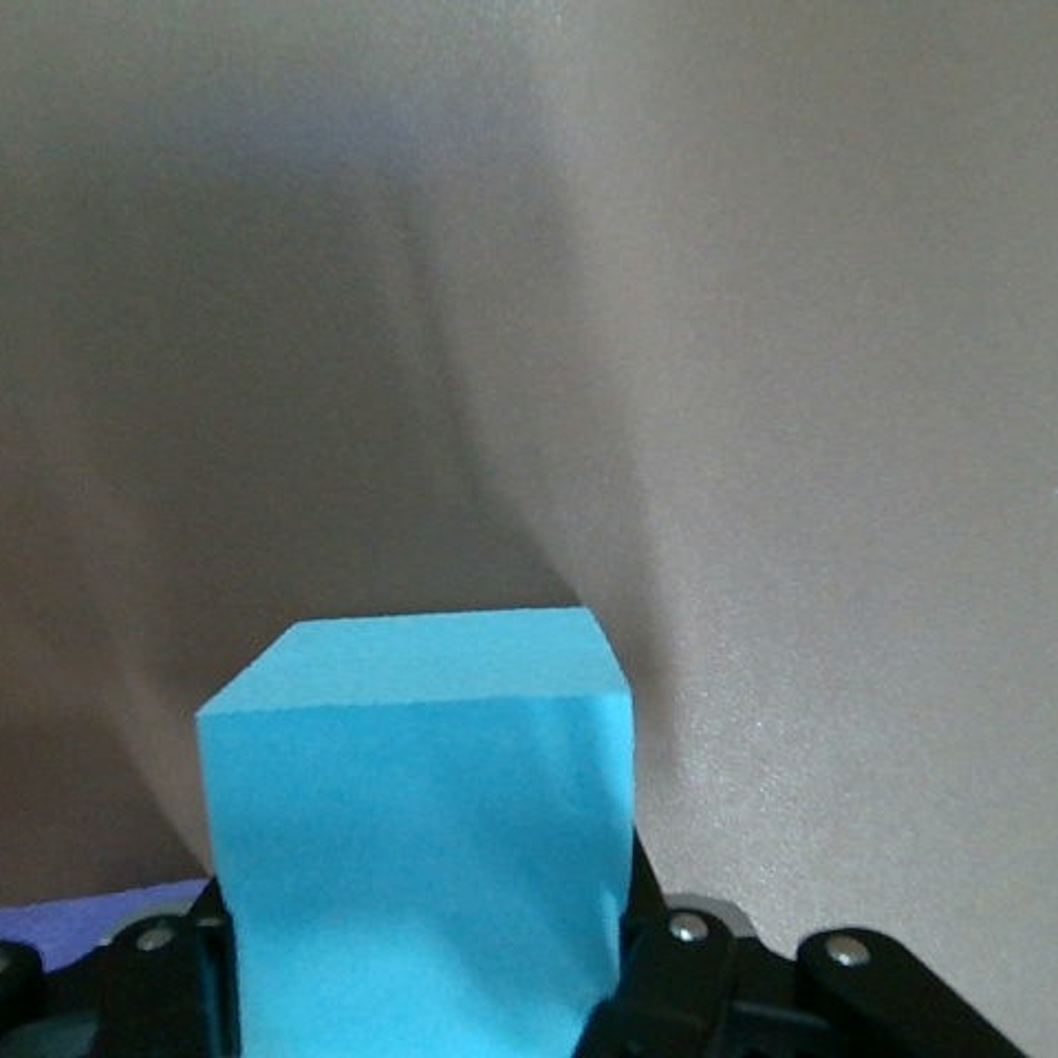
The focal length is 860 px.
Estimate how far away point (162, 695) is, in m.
0.180
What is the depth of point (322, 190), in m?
0.174
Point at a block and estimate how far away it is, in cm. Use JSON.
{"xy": [419, 776], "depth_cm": 11.5}
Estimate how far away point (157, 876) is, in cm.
18.1
